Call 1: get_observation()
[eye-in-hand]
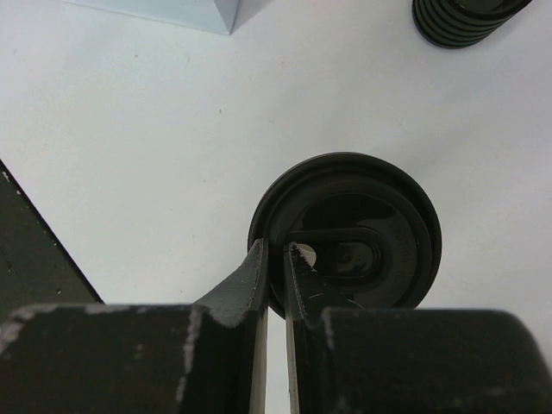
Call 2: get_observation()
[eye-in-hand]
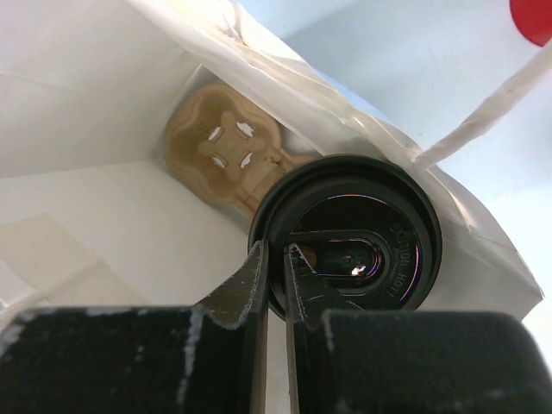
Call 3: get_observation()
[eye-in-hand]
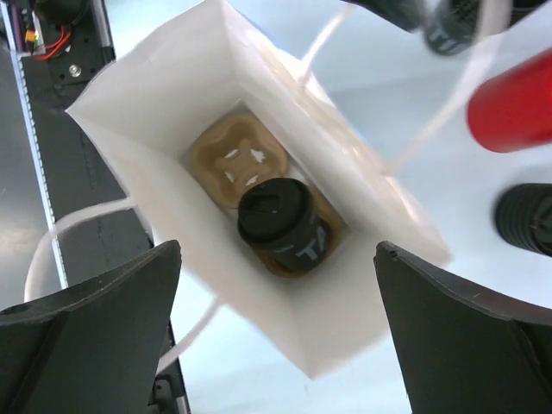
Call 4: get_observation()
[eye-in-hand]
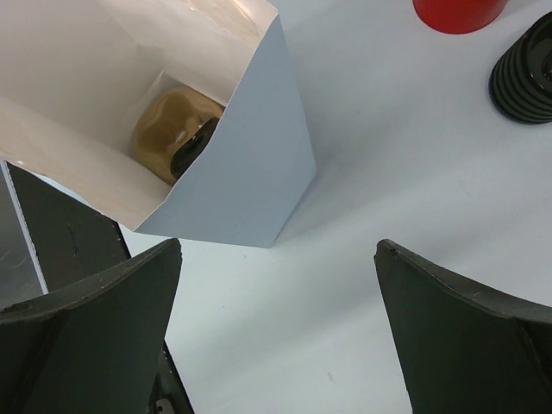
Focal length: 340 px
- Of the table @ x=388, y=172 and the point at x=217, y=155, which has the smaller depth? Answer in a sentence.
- Comparing how far the table @ x=388, y=172 and the point at x=217, y=155 are from the camera, the nearer is the point at x=217, y=155.
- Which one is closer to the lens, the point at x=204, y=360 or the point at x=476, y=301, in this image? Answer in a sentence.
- Comparing the point at x=204, y=360 with the point at x=476, y=301, the nearer to the camera is the point at x=476, y=301.
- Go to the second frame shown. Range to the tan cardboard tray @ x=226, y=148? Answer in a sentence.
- Measured from the camera, the tan cardboard tray @ x=226, y=148 is 37.0 centimetres away.
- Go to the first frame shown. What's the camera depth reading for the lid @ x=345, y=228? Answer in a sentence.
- The lid @ x=345, y=228 has a depth from the camera of 15.1 centimetres.
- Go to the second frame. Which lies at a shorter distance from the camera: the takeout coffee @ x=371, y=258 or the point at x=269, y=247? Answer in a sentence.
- Measured from the camera, the closer of the takeout coffee @ x=371, y=258 and the point at x=269, y=247 is the point at x=269, y=247.
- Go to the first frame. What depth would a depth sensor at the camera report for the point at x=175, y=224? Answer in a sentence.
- The distance between the lens and the point at x=175, y=224 is 38.4 centimetres.
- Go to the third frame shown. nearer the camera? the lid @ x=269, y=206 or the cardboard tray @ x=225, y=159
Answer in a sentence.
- Of the lid @ x=269, y=206 and the cardboard tray @ x=225, y=159, the lower depth value goes to the lid.
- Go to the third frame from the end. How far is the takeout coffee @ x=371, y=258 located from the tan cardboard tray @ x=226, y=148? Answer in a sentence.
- The segment joining the takeout coffee @ x=371, y=258 and the tan cardboard tray @ x=226, y=148 has a length of 25.3 centimetres.
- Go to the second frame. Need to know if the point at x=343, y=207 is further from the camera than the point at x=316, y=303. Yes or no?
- Yes
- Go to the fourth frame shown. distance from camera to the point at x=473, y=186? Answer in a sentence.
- The camera is separated from the point at x=473, y=186 by 36.6 centimetres.
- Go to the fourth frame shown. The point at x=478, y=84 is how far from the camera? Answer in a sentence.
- Along the camera's viewing axis, the point at x=478, y=84 is 37.8 centimetres out.
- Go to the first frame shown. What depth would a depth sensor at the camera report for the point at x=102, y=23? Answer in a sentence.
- The point at x=102, y=23 is at a depth of 38.8 centimetres.
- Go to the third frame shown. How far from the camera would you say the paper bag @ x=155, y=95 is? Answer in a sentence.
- The distance from the camera to the paper bag @ x=155, y=95 is 25.2 centimetres.
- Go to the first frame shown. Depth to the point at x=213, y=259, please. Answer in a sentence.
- From where the picture was taken, the point at x=213, y=259 is about 38.0 centimetres away.
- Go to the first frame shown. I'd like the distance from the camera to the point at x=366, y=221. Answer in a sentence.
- The camera depth at the point at x=366, y=221 is 15.1 centimetres.
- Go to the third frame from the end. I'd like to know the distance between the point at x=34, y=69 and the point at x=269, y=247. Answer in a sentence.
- The point at x=269, y=247 lies at a distance from the point at x=34, y=69 of about 12.5 centimetres.
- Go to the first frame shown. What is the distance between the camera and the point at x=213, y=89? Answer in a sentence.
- Relative to the camera, the point at x=213, y=89 sits at a depth of 37.6 centimetres.
